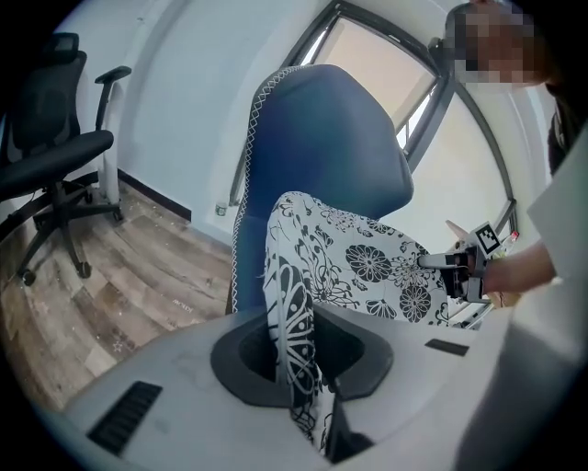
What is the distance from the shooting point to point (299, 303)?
7.9 cm

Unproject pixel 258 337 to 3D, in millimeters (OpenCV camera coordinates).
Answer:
(-22, 60, 68)

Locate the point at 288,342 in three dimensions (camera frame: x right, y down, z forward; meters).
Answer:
(-0.005, 0.062, 0.067)

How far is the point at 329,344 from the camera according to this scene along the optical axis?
7.0 centimetres

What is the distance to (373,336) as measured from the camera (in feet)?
0.184

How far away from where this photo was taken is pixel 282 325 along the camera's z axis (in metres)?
0.072

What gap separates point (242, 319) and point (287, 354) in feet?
0.112

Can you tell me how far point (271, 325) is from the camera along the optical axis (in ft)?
0.244

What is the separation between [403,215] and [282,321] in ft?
3.778

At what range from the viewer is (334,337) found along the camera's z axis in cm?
6.7

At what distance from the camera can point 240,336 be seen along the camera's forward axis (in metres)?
0.059

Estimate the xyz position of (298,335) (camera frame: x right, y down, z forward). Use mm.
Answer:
(1, 58, 69)

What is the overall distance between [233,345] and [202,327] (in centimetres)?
2.3

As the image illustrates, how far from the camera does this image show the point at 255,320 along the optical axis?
0.075m

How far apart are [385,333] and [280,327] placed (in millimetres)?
58

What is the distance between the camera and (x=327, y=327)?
0.241ft
